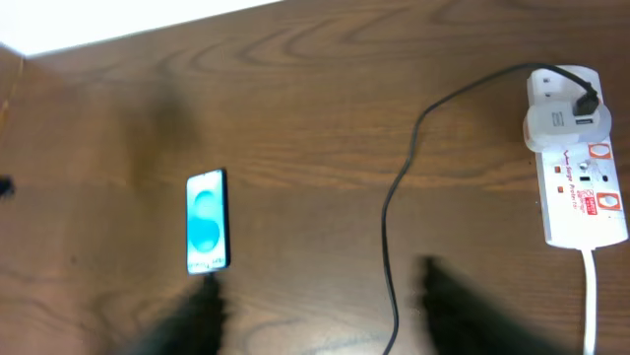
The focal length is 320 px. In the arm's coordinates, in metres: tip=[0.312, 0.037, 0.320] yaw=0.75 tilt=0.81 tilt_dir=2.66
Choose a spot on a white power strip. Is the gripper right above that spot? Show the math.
White power strip: at (581, 192)
Going straight down, the gripper lands at: (402, 287)
Gap right in the image ≈ 0.192 m
Gap up in the image ≈ 0.096 m
Image right, in the arm's axes = (cos(yaw), sin(yaw)) = (cos(0.75), sin(0.75)) = (0.732, 0.682)
Image up, in the arm's axes = (-sin(yaw), cos(yaw)) = (-0.682, 0.732)
Move = gap right · image right + gap up · image up = 0.192 · (0.732, 0.682) + 0.096 · (-0.682, 0.732) = (0.075, 0.201) m
Goal = tip + move = (0.312, 0.037) + (0.075, 0.201) = (0.387, 0.238) m
Length of the move = √(0.075² + 0.201²) = 0.215 m
Lined up (within 0.02 m)? 0.215 ≥ 0.02, so no
